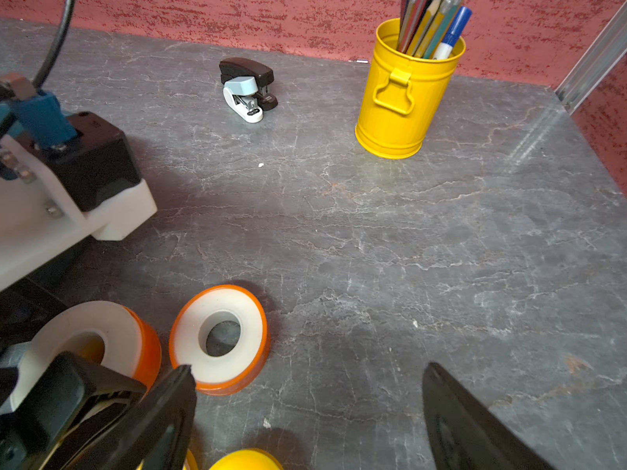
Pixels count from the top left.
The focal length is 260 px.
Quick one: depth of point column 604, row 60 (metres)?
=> 0.445 metres.
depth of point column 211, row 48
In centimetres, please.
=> 47.5 centimetres.
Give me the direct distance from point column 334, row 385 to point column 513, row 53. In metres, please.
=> 0.596 metres.
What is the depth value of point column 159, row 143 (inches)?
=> 13.0 inches.
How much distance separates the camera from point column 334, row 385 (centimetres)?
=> 20.4 centimetres.
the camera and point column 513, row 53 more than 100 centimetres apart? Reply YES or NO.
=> NO.
